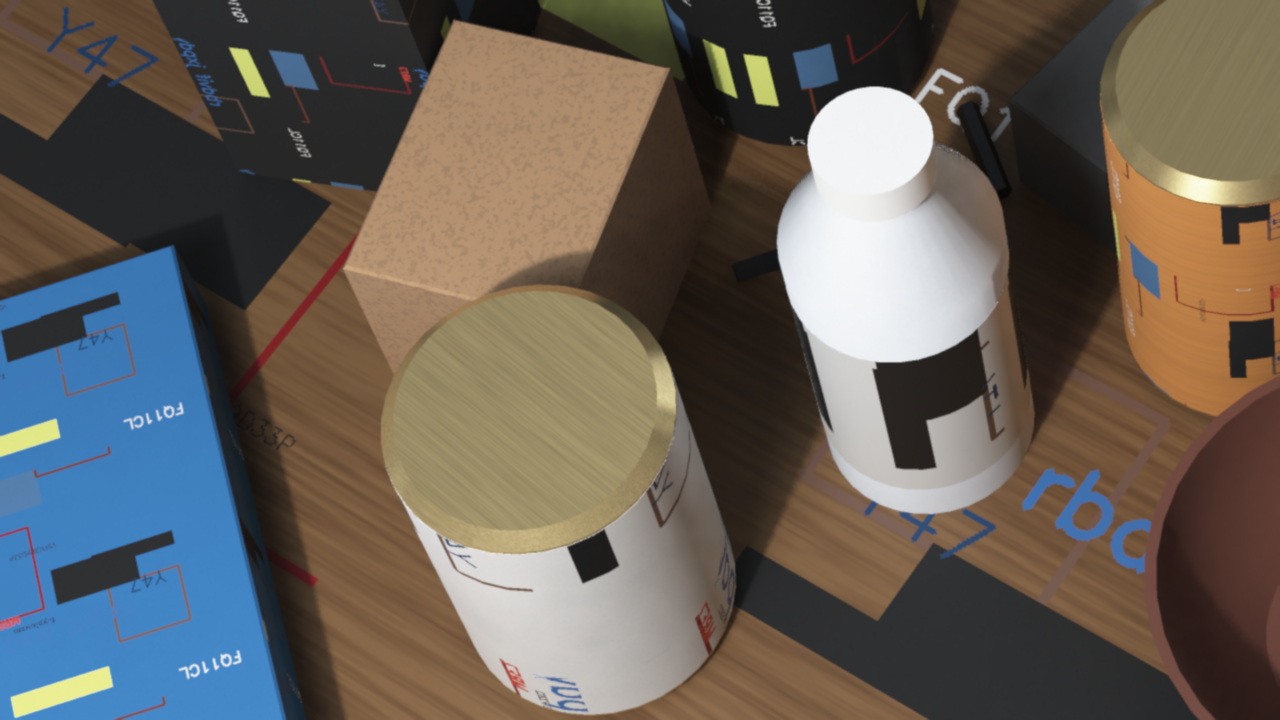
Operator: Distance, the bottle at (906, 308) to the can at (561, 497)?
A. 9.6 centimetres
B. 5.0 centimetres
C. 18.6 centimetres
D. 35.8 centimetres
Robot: A
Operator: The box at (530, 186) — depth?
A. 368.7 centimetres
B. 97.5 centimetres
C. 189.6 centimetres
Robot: B
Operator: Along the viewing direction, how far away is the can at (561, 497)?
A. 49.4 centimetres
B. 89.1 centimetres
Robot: B
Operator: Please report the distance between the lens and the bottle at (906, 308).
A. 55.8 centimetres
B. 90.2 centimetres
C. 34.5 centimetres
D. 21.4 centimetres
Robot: B
